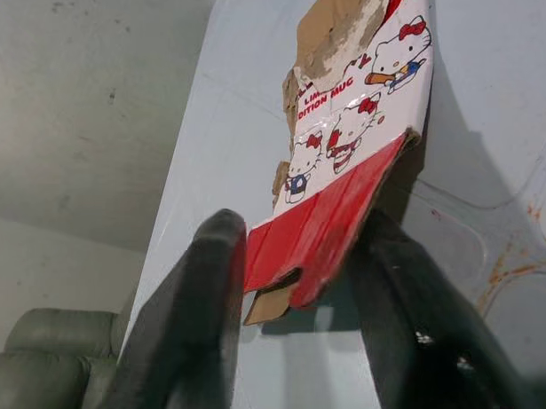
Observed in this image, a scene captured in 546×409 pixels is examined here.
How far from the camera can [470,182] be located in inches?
3.85

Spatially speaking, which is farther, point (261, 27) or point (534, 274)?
point (261, 27)

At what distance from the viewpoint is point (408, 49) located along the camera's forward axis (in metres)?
0.136

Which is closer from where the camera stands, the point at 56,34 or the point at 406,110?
the point at 406,110

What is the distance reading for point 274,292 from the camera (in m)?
0.141

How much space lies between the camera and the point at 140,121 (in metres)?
1.006

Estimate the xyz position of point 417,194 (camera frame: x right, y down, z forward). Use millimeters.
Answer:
(45, -3, 111)

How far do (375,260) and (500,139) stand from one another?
0.158ft

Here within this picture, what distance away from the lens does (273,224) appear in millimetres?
176

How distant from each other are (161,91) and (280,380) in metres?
0.907

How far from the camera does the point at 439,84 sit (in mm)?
121

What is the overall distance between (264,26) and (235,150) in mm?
151

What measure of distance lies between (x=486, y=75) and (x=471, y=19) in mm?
28

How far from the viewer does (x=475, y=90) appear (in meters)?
0.107

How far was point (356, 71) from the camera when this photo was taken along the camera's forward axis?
6.21 inches

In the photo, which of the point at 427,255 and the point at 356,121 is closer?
the point at 427,255

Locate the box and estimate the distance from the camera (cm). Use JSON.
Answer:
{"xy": [344, 164], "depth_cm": 14.2}

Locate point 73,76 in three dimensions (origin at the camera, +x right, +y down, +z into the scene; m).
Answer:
(-0.511, -0.327, 0.909)
